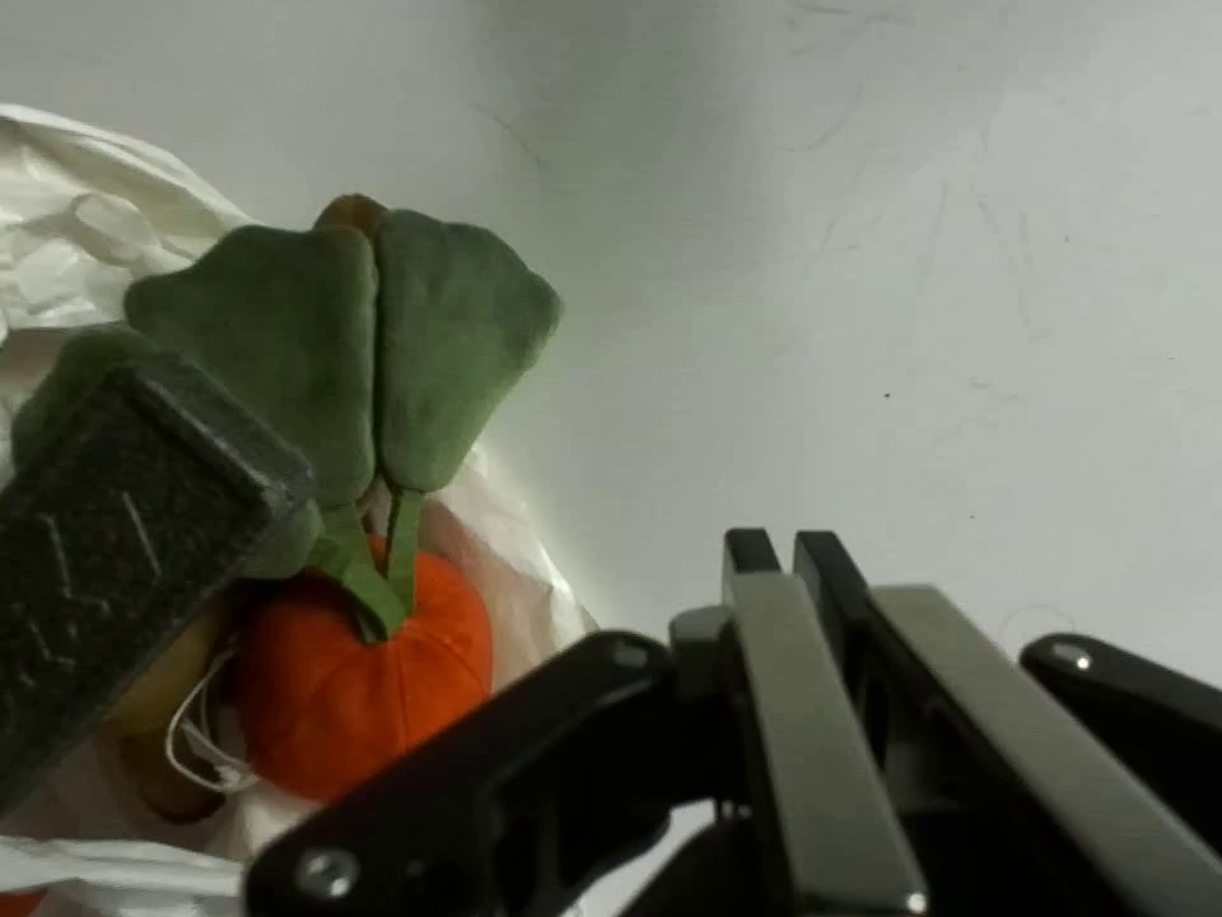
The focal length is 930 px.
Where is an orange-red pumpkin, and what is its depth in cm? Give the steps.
Position in the image: (341, 698)
Edge pixels: (244, 736), (470, 585)
Size in the image = √((470 − 244)² + (736 − 585)²) = 272 px
Actual size ≈ 7.7 cm
Distance = focal length × actual size ÷ size in the image = 930 × 7.7 ÷ 272 = 26.3 cm
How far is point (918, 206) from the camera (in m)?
0.30
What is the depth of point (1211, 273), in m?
0.29
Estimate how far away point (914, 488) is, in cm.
31.3
